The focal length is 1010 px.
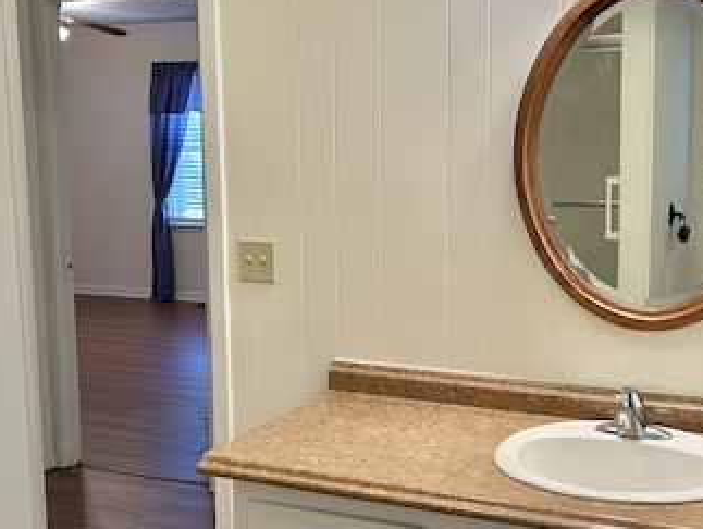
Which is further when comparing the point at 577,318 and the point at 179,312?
the point at 179,312

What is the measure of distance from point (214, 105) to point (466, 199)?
726 mm

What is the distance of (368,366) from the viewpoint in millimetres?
2508

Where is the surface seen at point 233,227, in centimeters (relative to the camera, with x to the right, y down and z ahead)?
(-31, -10, 265)

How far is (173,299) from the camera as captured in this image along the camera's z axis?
8.97 metres

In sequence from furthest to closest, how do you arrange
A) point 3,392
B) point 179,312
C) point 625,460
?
point 179,312
point 3,392
point 625,460

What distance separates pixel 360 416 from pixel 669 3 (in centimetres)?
112

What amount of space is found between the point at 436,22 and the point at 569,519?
1182 mm

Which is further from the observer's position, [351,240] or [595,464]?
[351,240]

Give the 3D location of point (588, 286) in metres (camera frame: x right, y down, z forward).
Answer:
(0.53, 0.05, 2.25)

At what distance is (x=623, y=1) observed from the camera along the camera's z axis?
84.7 inches

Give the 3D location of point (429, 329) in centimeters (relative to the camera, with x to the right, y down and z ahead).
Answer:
(19, 16, 244)

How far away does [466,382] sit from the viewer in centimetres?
238

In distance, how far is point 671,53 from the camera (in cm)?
215

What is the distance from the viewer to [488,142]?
2.31 m

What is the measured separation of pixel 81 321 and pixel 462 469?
6698 millimetres

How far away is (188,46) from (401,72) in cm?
660

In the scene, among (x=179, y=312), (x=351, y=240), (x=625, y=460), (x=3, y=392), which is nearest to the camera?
(x=625, y=460)

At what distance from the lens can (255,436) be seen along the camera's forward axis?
2177mm

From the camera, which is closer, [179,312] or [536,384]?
[536,384]

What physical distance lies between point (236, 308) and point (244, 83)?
585mm

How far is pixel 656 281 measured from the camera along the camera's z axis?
86.6 inches

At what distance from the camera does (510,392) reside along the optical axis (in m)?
2.32
